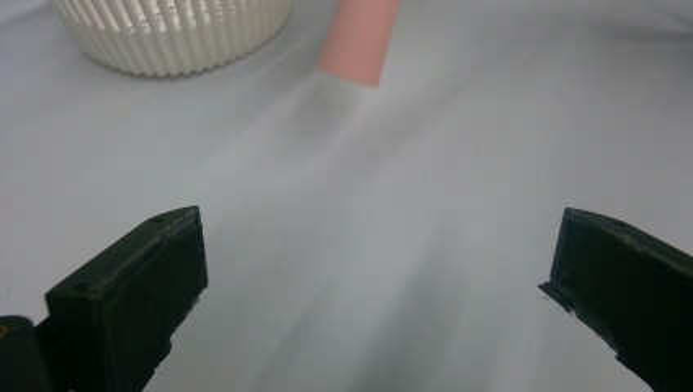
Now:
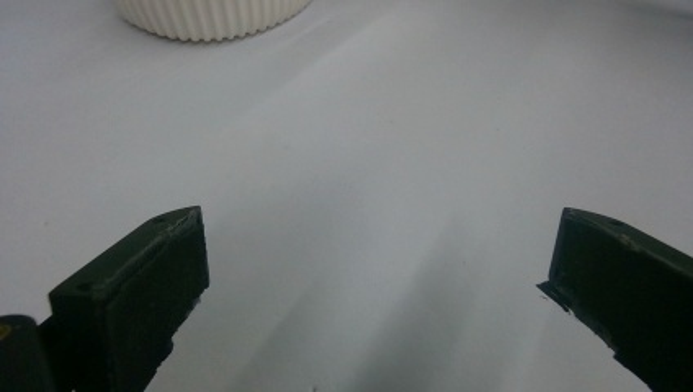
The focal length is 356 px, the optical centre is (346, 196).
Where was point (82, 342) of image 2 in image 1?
on the gripper
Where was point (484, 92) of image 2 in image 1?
[460, 116]
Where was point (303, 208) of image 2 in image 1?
[278, 253]
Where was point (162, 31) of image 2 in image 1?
[127, 68]
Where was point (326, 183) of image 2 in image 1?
[301, 224]
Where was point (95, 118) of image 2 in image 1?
[58, 165]
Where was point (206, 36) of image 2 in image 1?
[173, 71]
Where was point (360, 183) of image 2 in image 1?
[336, 222]
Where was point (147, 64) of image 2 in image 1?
[113, 103]
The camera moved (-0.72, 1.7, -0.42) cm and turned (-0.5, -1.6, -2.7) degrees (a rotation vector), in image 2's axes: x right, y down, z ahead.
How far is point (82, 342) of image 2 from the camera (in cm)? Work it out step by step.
Match in image 1: it moves with the camera, so can't triangulate
Depth by eye ≈ 5.6 cm
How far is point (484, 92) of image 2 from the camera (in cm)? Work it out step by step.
Match in image 1: (460, 116)
Lens distortion: small
With the camera's turn undone = (460, 116) rotated by (0.5, 1.6, 2.7) degrees = (475, 118)
Disparity in y = 118 - 92 = 26 px
Pixels from centre = 118 - 196 = -78 px
Depth = (focal length · move down - pixels from centre · move ahead) / disparity = (356 · 1.7 - (-78) · (-0.42)) / 26 = (605.2 - 32.76) / 26 = 572.44 / 26 = 22.0 cm
